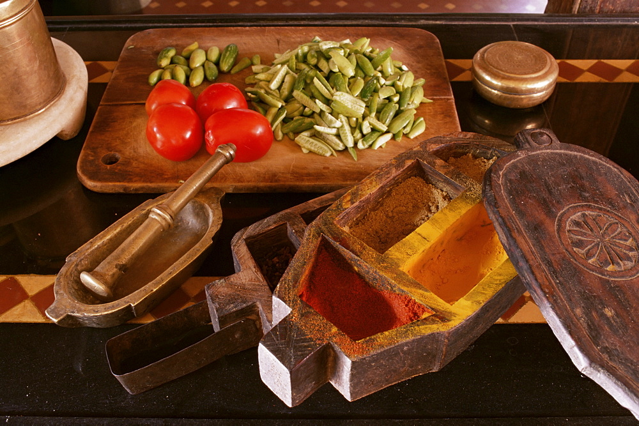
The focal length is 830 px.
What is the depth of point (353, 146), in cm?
85.5
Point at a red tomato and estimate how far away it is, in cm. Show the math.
Location: (239, 133)
Edges: (204, 125), (272, 140)
Size in the image = √((272 - 204)² + (140 - 125)²) = 70 px
True size ≈ 6.8 cm
Depth = focal length × true size / size in the image = 830 × 6.8 / 70 = 80.6 cm
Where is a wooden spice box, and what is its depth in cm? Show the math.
Location: (386, 277)
Edges: (281, 398), (513, 147)
Size in the image = √((513 - 281)² + (398 - 147)²) = 342 px
True size ≈ 26.7 cm
Depth = focal length × true size / size in the image = 830 × 26.7 / 342 = 64.8 cm
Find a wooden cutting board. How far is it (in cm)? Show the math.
Location: (284, 159)
Edges: (87, 136), (450, 91)
Size in the image = √((450 - 87)² + (136 - 91)²) = 366 px
True size ≈ 38.9 cm
Depth = focal length × true size / size in the image = 830 × 38.9 / 366 = 88.2 cm
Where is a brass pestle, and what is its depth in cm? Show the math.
Location: (153, 228)
Edges: (90, 290), (233, 145)
Size in the image = √((233 - 90)² + (290 - 145)²) = 204 px
True size ≈ 17.7 cm
Depth = focal length × true size / size in the image = 830 × 17.7 / 204 = 72.0 cm
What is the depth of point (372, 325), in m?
0.64
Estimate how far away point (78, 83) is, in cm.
87.2
